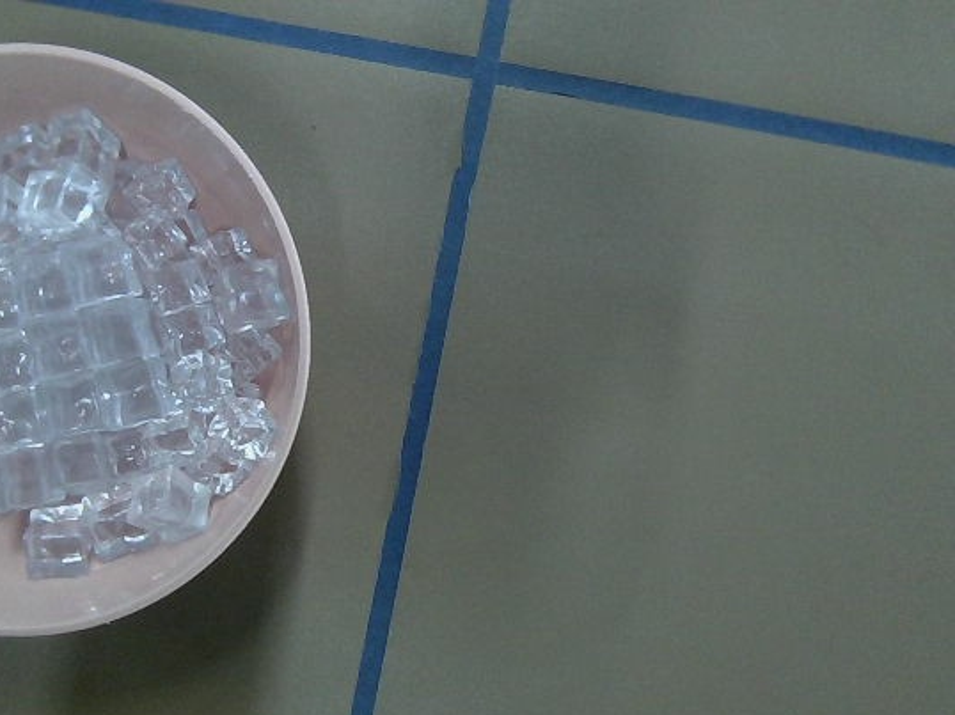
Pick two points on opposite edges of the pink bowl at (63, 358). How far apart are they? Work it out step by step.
Physical size ≈ 19.8 cm
Edges: (63, 48), (63, 630)
Size in the image = 630 − 48 = 582 px
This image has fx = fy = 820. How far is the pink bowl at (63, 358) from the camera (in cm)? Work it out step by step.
Depth = focal length × physical size / size in the image = 820 × 19.8 / 582 = 27.9 cm
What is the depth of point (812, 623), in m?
0.369
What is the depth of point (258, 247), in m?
0.318
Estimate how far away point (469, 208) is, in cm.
37.0
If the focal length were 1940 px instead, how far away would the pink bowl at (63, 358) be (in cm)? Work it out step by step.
Depth = focal length × physical size / size in the image = 1940 × 19.8 / 582 = 66.0 cm
